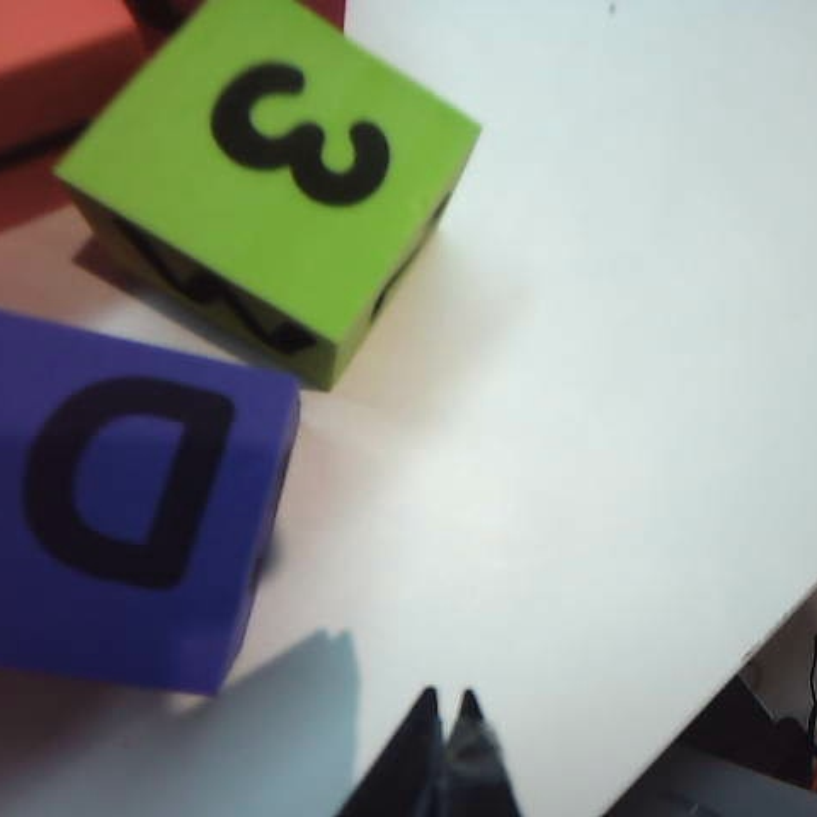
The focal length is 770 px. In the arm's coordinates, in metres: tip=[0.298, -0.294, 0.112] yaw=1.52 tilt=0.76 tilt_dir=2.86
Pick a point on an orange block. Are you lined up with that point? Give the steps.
Orange block: pixel (43, 63)
Where the gripper would land if it went straight down: (397, 661)
Error right in the image ~ -0.067 m
Error up in the image ~ 0.095 m
Image right, in the arm's axes = (cos(yaw), sin(yaw)) = (cos(1.52), sin(1.52)) = (0.051, 0.999)
Image up, in the arm's axes = (-sin(yaw), cos(yaw)) = (-0.999, 0.051)
Move = error right * image right + error up * image up = -0.067 * (0.051, 0.999) + 0.095 * (-0.999, 0.051) = (-0.098, -0.062) m
Target = tip + move = (0.298, -0.294) + (-0.098, -0.062) = (0.200, -0.356) m
Distance to move = sqrt((-0.098)**2 + (-0.062)**2) = 0.116 m
Lined up (within 0.02 m)? 0.116 >= 0.02, so no
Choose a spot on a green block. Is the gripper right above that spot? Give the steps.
Green block: pixel (266, 174)
Where the gripper would land if it went straight down: (397, 661)
Error right in the image ~ -0.031 m
Error up in the image ~ 0.082 m
Image right, in the arm's axes = (cos(yaw), sin(yaw)) = (cos(1.52), sin(1.52)) = (0.051, 0.999)
Image up, in the arm's axes = (-sin(yaw), cos(yaw)) = (-0.999, 0.051)
Move = error right * image right + error up * image up = -0.031 * (0.051, 0.999) + 0.082 * (-0.999, 0.051) = (-0.083, -0.027) m
Target = tip + move = (0.298, -0.294) + (-0.083, -0.027) = (0.215, -0.321) m
Distance to move = sqrt((-0.083)**2 + (-0.027)**2) = 0.087 m
Lined up (within 0.02 m)? 0.087 >= 0.02, so no
